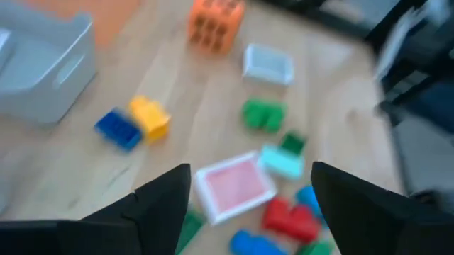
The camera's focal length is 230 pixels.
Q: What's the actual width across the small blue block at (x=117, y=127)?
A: The small blue block at (x=117, y=127): about 1.2 in.
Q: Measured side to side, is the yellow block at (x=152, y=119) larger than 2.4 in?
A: no
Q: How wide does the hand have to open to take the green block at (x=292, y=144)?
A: My estimate is 1.3 in.
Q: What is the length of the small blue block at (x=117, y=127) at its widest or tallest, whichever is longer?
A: I'd put the small blue block at (x=117, y=127) at 2.1 in.
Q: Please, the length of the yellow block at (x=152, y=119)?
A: 2.5 in or so.
